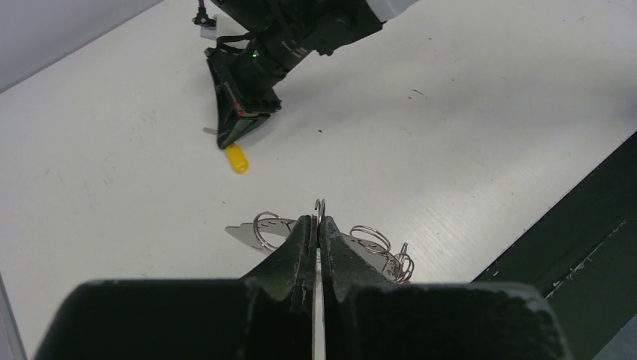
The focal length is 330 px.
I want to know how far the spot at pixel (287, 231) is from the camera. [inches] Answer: 16.5 inches.
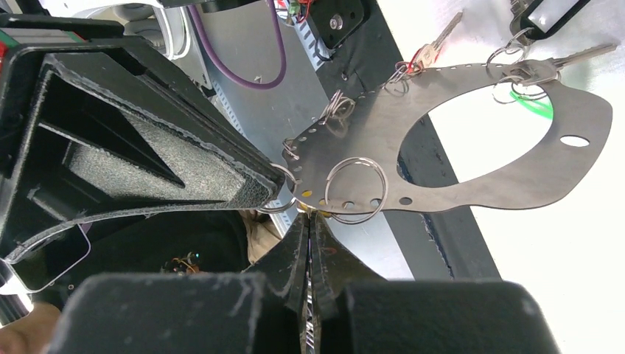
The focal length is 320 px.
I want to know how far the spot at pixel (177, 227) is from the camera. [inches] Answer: 38.1 inches.
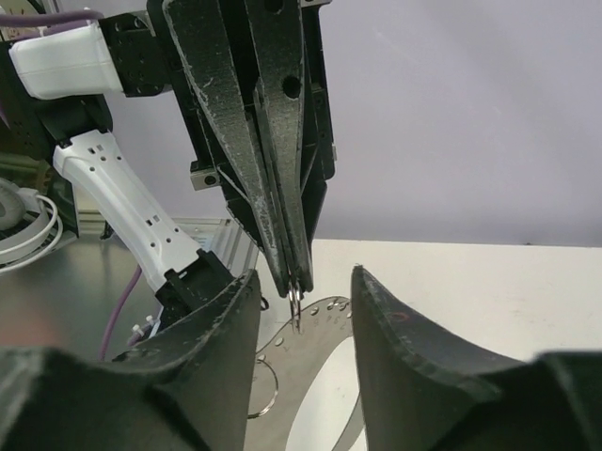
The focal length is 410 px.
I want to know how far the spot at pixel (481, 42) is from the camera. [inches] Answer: 23.9 inches.
